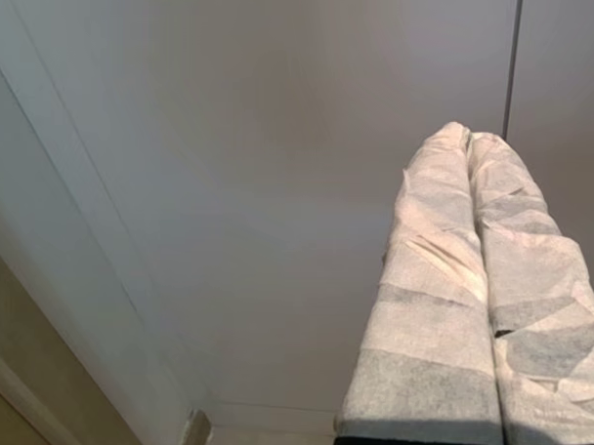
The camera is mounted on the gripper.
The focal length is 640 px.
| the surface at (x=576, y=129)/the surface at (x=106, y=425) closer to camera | the surface at (x=576, y=129) |
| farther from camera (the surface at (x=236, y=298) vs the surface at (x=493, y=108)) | the surface at (x=236, y=298) |
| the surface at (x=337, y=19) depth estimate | 576 mm |
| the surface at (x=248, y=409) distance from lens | 1250 mm |
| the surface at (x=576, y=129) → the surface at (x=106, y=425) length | 823 mm |
